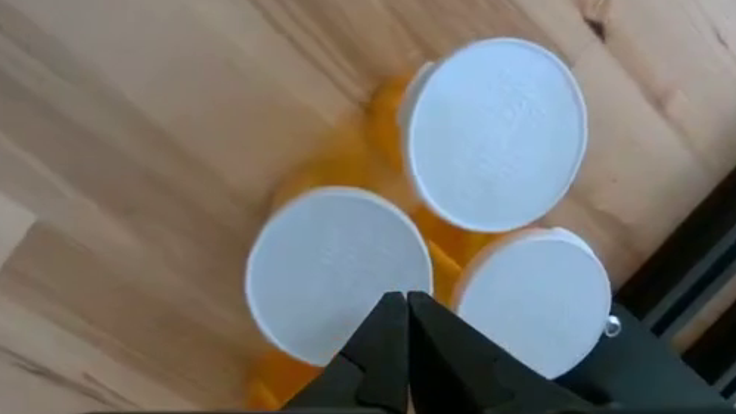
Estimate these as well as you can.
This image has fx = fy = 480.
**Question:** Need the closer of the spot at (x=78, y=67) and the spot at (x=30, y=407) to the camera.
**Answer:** spot at (x=78, y=67)

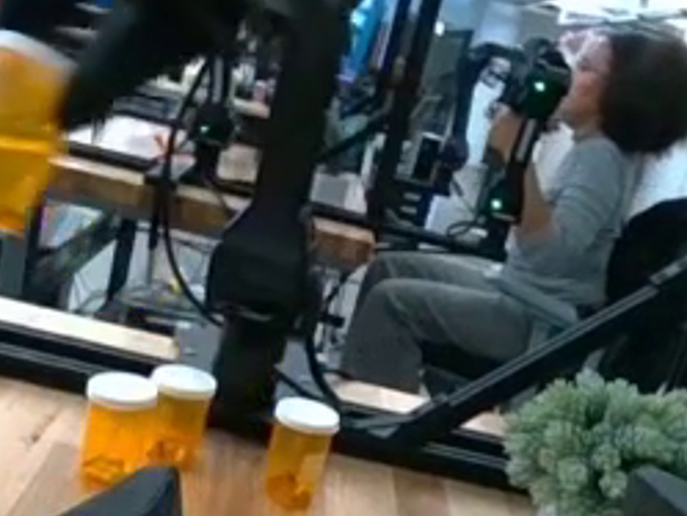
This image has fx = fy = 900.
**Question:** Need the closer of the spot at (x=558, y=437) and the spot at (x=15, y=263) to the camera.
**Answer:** spot at (x=558, y=437)

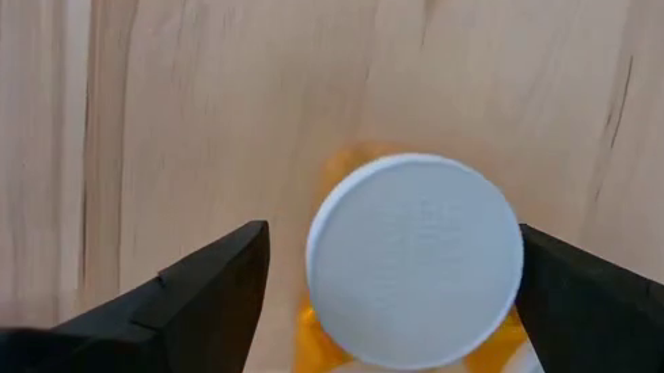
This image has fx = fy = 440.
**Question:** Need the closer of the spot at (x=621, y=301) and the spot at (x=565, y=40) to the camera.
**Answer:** spot at (x=621, y=301)

